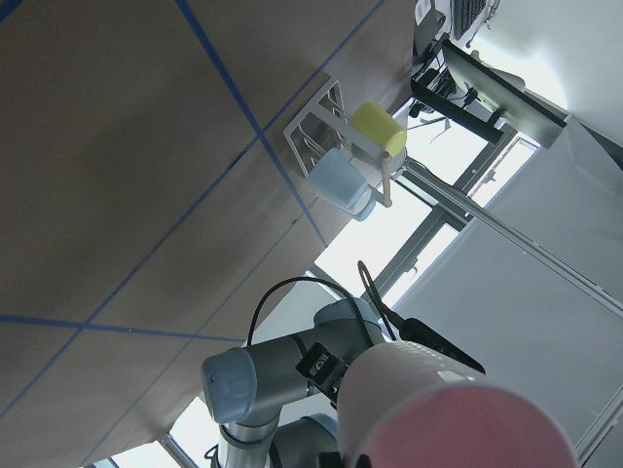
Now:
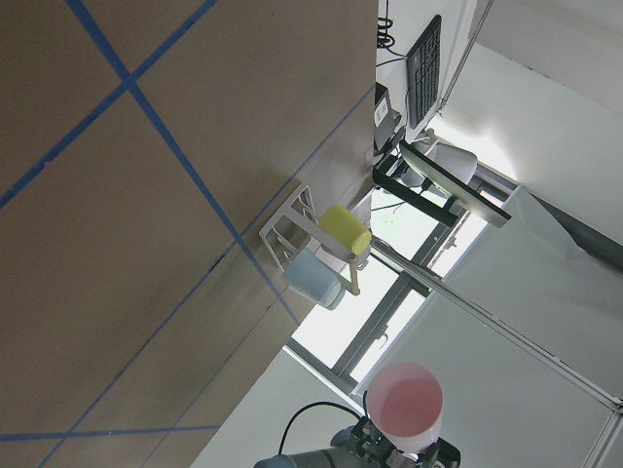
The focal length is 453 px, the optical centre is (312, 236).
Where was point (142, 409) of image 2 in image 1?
[163, 312]
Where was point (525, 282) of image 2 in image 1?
[566, 218]
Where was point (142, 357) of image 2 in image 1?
[160, 255]
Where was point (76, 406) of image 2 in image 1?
[92, 298]
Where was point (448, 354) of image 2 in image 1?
[478, 288]
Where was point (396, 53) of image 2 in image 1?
out of view
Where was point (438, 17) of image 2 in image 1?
out of view
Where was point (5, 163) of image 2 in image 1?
out of view
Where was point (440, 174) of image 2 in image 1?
[488, 77]
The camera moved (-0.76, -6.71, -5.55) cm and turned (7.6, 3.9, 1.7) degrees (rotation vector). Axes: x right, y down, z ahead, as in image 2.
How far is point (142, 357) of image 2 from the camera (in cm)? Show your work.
In image 1: (160, 255)
Lens distortion: small
Corrected for the turn = (160, 255) rotated by (-7.6, -3.9, -1.7) degrees = (124, 322)
Disparity in y = 322 - 357 = -35 px
Pixels from centre = 322 - 236 = 86 px
Depth = (focal length · move down - pixels from centre · move ahead) / disparity = (453 · (-6.71) - 86 · (-5.55)) / (-35) = (-3039.63 - (-477.3)) / (-35) = -2562.33 / (-35) = 73.2 cm
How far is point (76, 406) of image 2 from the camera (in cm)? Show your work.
In image 1: (92, 298)
Lens distortion: small
Corrected for the turn = (92, 298) rotated by (-7.6, -3.9, -1.7) degrees = (48, 372)
Disparity in y = 372 - 406 = -34 px
Pixels from centre = 372 - 236 = 136 px
Depth = (focal length · move down - pixels from centre · move ahead) / disparity = (453 · (-6.71) - 136 · (-5.55)) / (-34) = (-3039.63 - (-754.8)) / (-34) = -2284.83 / (-34) = 67.2 cm
